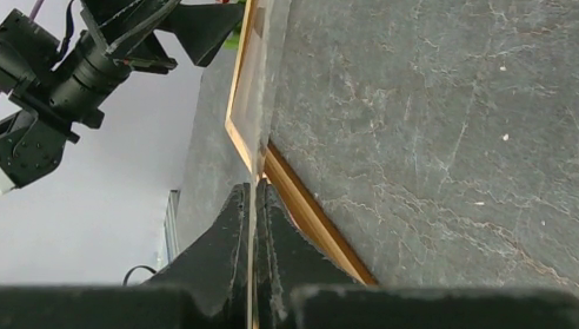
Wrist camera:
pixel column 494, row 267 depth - 7.5 in
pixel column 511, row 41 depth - 7.5 in
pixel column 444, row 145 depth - 8.7 in
